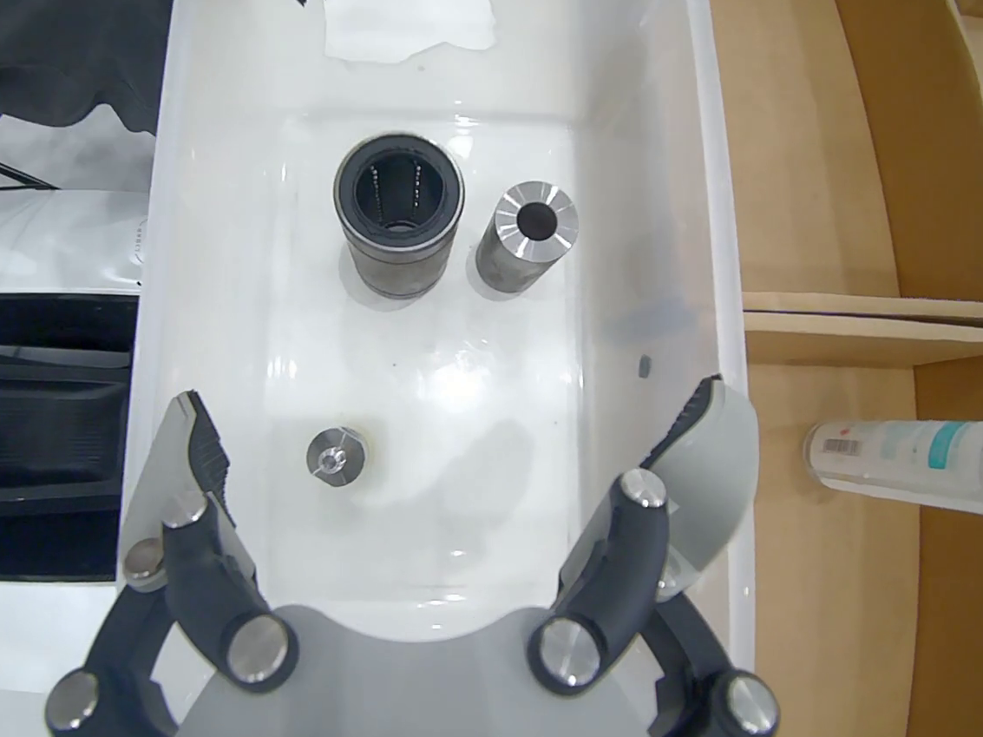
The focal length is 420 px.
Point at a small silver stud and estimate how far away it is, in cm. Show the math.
Position in the image: (337, 457)
Edges: (323, 481), (349, 429)
Span in the image = √((349 - 323)² + (481 - 429)²) = 58 px
Physical span ≈ 2.3 cm
Distance = focal length × physical span / span in the image = 420 × 2.3 / 58 = 16.7 cm
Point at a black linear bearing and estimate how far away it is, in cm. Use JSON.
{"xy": [399, 214], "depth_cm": 21.6}
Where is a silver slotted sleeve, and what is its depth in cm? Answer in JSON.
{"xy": [527, 237], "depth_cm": 19.2}
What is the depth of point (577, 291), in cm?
23.3
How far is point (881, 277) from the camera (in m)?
0.242
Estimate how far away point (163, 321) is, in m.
0.124
